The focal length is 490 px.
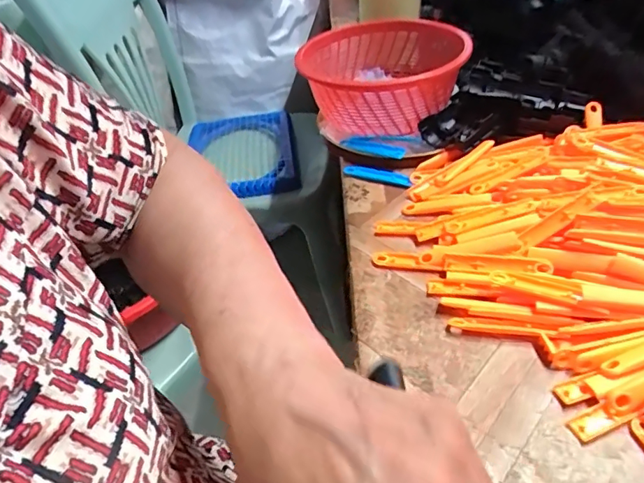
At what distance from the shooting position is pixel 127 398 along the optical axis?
216 mm

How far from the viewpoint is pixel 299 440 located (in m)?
0.19

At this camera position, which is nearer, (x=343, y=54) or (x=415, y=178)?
(x=415, y=178)

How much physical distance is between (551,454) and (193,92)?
1.16 meters

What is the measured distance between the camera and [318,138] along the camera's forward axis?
1.29 meters

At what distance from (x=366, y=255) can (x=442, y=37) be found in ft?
1.02

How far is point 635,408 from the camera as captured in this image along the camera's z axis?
280 mm

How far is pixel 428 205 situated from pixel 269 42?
0.89 meters

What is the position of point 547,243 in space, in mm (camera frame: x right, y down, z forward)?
(169, 2, 367)

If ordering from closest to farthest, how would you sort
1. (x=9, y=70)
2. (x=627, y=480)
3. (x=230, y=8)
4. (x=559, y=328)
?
(x=9, y=70) < (x=627, y=480) < (x=559, y=328) < (x=230, y=8)

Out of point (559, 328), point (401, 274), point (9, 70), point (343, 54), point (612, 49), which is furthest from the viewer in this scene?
point (343, 54)

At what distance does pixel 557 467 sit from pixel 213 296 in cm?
20.8

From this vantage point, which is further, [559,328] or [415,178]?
[415,178]

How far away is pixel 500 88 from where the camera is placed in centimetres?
50.5

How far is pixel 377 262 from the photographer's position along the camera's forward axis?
1.314 ft

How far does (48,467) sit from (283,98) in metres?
1.16

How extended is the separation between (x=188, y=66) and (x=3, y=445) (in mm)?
1181

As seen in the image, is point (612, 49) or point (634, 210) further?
point (612, 49)

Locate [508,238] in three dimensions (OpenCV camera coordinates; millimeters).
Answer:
(145, -2, 380)

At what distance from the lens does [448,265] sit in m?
0.38

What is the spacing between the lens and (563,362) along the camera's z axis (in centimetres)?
31.3

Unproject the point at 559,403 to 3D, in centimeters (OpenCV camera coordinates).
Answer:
(14.3, 9.7, 29.5)

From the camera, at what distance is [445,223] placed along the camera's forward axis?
0.41 meters
